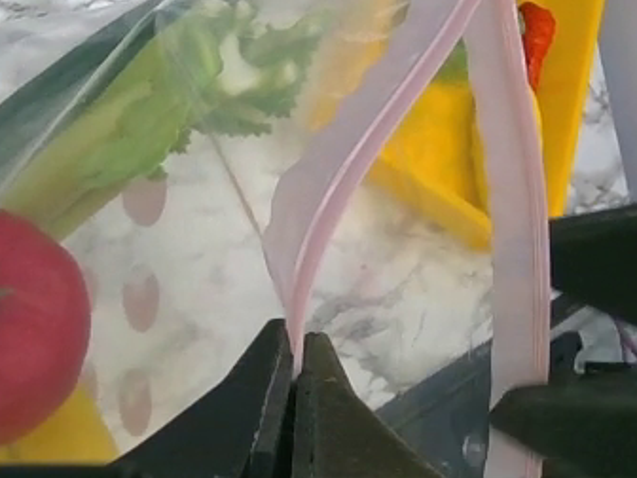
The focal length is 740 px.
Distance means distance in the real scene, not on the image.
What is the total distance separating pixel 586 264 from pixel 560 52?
21.45 inches

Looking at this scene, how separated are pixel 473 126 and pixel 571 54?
5.20 inches

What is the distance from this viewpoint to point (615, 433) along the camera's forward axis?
0.15m

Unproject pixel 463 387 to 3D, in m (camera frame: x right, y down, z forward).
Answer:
(0.124, 0.127, 0.631)

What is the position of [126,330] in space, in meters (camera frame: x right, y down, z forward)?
(-0.113, 0.054, 0.436)

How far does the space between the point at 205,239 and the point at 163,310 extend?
54mm

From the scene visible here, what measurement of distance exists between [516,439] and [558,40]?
61.8 cm

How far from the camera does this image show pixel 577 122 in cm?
66.1

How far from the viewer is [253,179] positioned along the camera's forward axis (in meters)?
0.50

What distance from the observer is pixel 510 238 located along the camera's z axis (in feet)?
0.58

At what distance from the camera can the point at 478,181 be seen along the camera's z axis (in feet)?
2.08

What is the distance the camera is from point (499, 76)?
0.16 metres

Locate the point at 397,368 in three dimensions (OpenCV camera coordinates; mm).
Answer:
(62, 103, 584)

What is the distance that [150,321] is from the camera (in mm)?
448

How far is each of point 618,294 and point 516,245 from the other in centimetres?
5.6

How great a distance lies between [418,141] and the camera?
0.61 metres

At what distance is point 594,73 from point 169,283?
1.846 ft

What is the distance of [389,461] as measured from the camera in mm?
80
